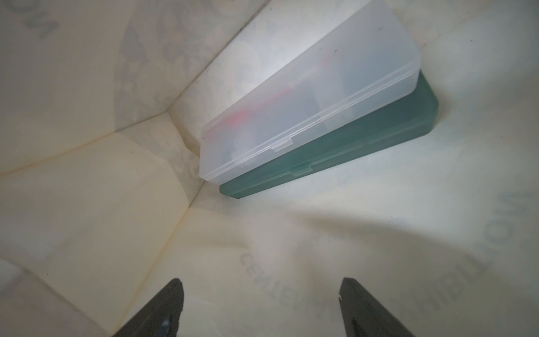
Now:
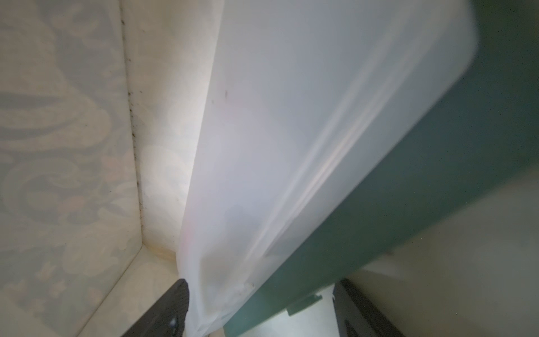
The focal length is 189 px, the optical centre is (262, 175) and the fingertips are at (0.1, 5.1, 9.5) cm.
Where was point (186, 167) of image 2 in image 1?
[259, 72]
